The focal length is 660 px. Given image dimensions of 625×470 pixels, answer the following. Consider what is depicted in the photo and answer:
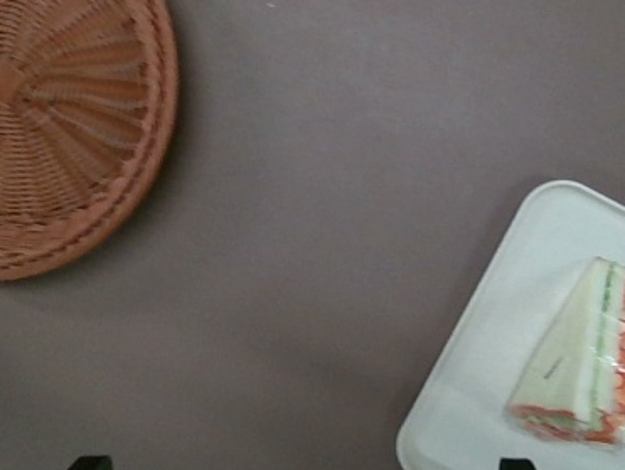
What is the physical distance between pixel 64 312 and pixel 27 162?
0.404 ft

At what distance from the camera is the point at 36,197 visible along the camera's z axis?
0.531m

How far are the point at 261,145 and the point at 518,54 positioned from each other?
8.19 inches

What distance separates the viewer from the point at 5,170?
53.2 centimetres

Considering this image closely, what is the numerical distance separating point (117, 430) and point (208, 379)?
9.0 centimetres

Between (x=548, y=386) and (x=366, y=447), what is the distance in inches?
6.25

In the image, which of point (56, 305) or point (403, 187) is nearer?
point (403, 187)

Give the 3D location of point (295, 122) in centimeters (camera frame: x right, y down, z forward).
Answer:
(-1.2, -8.7, 51.4)

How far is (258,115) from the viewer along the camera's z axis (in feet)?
1.695

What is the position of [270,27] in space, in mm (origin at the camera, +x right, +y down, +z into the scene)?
(-32, -159, 511)

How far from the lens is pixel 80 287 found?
1.787 ft

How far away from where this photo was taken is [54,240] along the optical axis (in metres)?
0.499

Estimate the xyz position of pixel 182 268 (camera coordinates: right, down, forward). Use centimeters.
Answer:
(-10.3, 2.7, 53.3)

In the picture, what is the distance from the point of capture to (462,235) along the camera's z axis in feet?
1.652

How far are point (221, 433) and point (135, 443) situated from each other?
73mm

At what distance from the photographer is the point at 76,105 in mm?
520

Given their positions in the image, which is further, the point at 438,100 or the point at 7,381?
the point at 7,381

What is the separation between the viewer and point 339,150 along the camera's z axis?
511 millimetres

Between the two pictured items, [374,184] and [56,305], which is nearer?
[374,184]

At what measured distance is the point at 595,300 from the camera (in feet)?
1.509

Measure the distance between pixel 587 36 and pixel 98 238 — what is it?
0.391m
